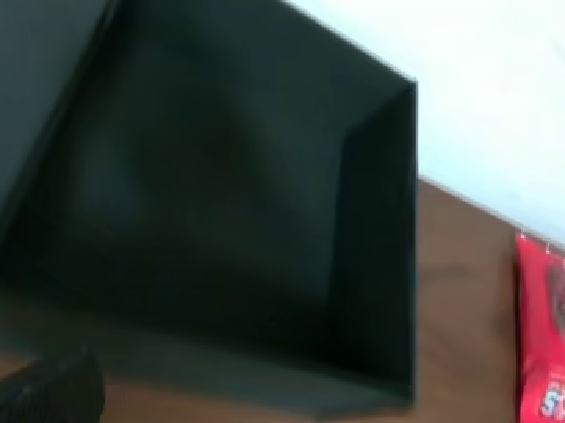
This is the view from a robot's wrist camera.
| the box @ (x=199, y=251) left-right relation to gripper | left |
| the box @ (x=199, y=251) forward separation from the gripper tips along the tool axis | 16.7 cm |
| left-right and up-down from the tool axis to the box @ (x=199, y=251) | left: 7.3 cm, then down: 8.0 cm |
